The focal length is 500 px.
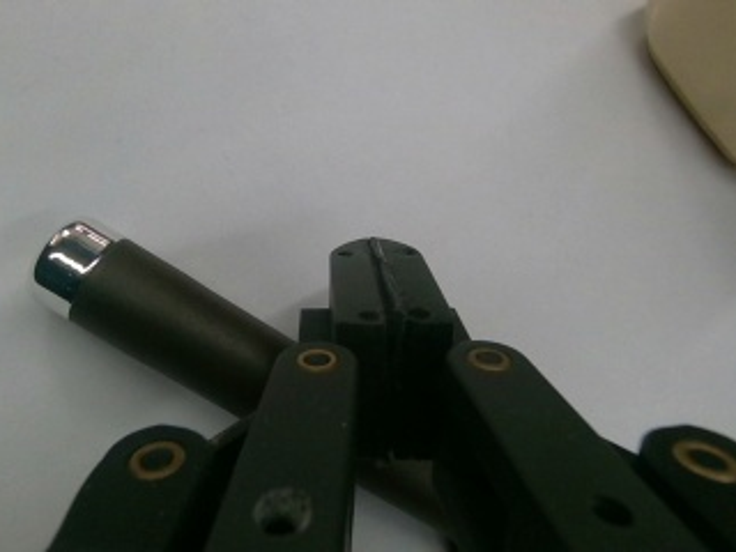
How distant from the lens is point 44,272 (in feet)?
0.30

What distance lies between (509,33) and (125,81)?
12.3 cm

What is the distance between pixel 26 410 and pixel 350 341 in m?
0.07

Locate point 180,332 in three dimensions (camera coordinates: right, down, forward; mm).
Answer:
(-37, 11, 96)

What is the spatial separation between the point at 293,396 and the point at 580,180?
0.433 feet

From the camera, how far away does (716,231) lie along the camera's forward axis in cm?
17.8

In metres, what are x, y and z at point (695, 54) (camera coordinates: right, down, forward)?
(0.104, -0.071, 0.170)

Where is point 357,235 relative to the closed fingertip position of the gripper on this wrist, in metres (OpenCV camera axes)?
(-0.002, -0.012, 0.017)

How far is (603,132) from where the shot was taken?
0.17m

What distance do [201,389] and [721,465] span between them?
8.2cm

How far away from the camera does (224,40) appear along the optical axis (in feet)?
0.43

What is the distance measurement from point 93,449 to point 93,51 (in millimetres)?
93

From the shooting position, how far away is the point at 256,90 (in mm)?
129

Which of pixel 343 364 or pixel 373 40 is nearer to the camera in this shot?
pixel 343 364

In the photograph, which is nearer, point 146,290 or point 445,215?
point 146,290

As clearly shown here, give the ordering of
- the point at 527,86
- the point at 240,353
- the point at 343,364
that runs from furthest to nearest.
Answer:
the point at 527,86 > the point at 240,353 > the point at 343,364

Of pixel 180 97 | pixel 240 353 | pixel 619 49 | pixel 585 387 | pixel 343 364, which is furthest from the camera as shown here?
pixel 619 49

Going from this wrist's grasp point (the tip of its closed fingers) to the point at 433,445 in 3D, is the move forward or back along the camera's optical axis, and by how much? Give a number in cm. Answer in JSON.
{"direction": "back", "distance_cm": 2.9}

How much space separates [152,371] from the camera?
4.00 inches

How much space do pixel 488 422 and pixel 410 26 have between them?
132 mm

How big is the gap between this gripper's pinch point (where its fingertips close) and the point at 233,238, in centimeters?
3.3

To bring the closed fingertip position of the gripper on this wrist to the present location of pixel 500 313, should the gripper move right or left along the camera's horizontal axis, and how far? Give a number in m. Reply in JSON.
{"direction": "right", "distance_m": 0.036}

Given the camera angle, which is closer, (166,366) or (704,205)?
(166,366)

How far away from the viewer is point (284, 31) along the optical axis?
13.8 cm

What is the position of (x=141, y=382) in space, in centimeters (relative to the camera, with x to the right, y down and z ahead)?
(-4.7, 2.2, 10.0)

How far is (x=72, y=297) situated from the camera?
0.09 metres

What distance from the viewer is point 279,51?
0.14 m
